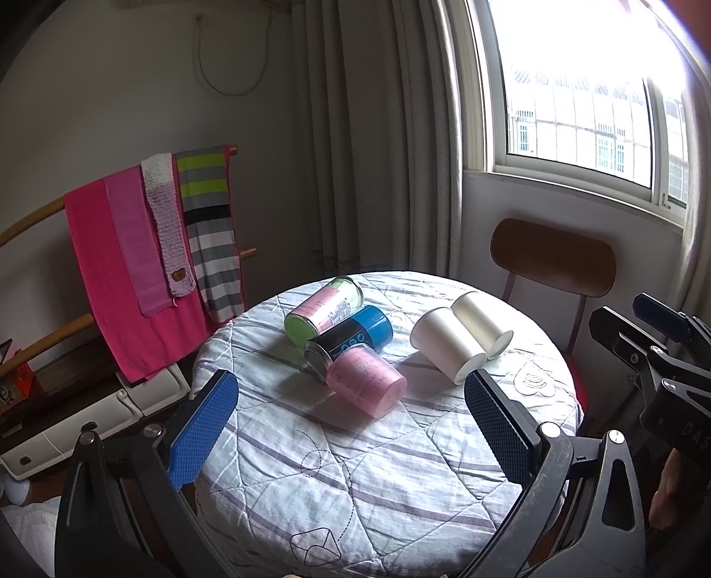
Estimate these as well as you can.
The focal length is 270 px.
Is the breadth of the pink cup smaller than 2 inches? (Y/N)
N
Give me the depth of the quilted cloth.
8 inches
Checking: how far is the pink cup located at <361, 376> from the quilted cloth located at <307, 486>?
5 inches
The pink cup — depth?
11 inches
